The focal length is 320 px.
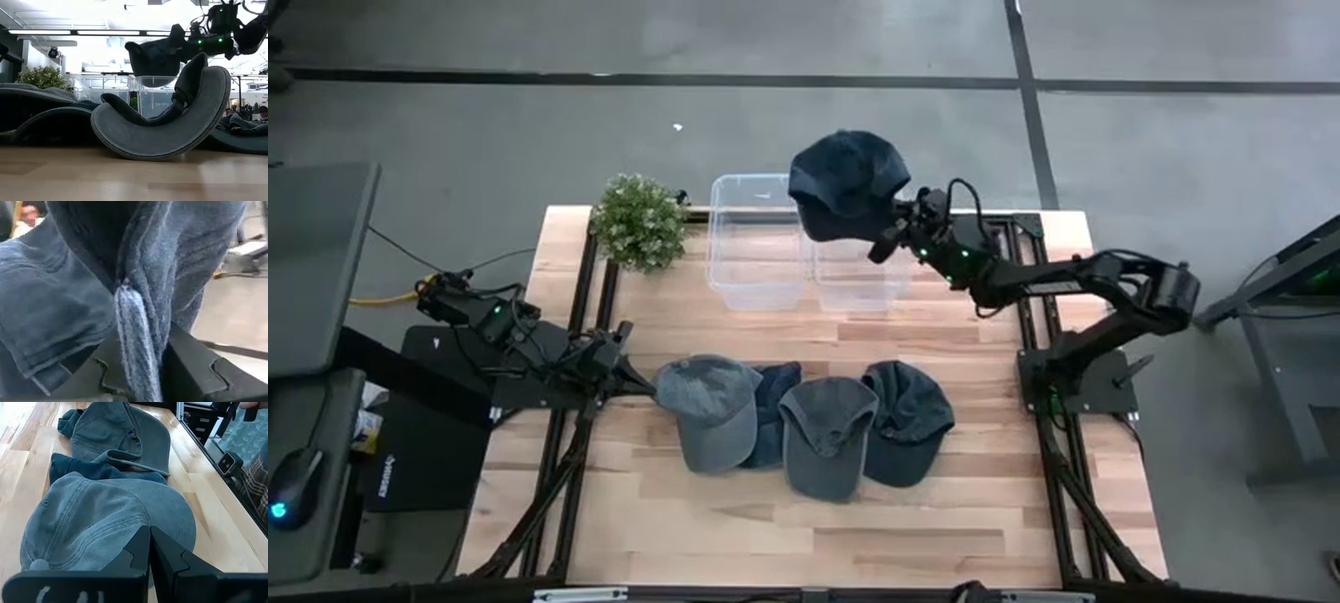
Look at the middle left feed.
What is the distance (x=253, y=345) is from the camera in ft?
6.828

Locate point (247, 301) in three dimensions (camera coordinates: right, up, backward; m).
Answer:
(0.941, 0.004, -2.671)

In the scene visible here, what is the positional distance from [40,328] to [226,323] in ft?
7.946

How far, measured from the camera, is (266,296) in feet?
8.657

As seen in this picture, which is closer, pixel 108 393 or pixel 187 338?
pixel 108 393

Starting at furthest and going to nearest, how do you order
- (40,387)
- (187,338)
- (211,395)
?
(40,387) > (187,338) > (211,395)

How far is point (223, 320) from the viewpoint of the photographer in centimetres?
249.9

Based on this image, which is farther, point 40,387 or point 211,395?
point 40,387

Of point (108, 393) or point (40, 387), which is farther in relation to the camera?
point (40, 387)

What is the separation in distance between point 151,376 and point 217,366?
0.58 inches

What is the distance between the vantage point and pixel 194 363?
0.241ft

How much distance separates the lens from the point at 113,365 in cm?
7.2

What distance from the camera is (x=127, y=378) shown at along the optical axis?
0.067 m

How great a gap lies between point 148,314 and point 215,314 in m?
2.637

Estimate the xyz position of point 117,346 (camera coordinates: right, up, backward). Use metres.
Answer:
(-0.004, -0.011, -0.082)

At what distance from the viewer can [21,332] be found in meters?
0.140

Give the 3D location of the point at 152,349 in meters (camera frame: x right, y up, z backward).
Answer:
(0.004, -0.011, -0.074)

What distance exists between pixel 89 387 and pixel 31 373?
8.3cm

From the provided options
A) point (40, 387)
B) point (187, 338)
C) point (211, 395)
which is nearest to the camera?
point (211, 395)

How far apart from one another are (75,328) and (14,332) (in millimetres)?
29

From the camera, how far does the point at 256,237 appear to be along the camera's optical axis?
12.110ft

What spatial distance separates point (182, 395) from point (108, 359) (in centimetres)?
1.8

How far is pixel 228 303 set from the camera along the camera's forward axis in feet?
8.996
